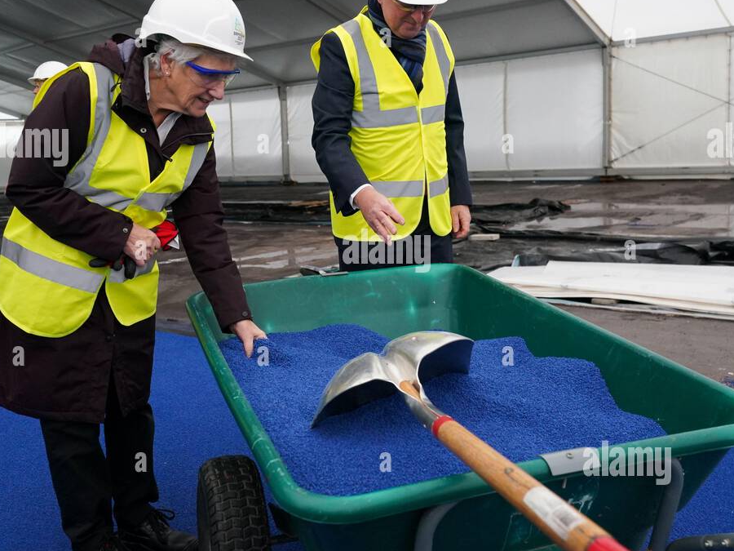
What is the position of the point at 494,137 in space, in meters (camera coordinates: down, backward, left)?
(-2.67, -14.60, -2.48)

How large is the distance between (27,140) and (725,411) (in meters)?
1.42

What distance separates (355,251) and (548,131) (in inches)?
478

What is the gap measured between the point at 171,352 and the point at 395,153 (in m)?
1.94

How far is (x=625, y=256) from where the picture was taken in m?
5.18

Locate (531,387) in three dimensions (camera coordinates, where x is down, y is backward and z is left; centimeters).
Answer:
(25, -164, -36)

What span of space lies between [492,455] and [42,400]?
1136 millimetres

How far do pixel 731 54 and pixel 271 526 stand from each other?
1214cm

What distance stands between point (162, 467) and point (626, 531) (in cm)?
169

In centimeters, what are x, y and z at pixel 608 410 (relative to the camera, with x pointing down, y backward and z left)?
(28, -154, -50)

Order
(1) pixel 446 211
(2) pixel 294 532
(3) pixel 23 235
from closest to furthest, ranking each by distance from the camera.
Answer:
1. (2) pixel 294 532
2. (3) pixel 23 235
3. (1) pixel 446 211

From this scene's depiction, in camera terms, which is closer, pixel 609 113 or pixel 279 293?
pixel 279 293

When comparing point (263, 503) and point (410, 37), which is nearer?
point (263, 503)

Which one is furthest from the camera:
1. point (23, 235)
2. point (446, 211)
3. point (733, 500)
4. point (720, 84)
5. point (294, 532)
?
point (720, 84)

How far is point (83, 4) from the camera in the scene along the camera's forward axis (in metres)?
12.9

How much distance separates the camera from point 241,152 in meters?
18.8

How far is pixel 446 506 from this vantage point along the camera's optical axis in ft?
3.36

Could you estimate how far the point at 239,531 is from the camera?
4.90 feet

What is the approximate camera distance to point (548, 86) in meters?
13.7

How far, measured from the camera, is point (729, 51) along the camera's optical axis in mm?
11809

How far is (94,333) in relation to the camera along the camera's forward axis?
5.65 ft

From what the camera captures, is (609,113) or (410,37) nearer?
(410,37)

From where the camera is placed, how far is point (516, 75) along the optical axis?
46.3ft
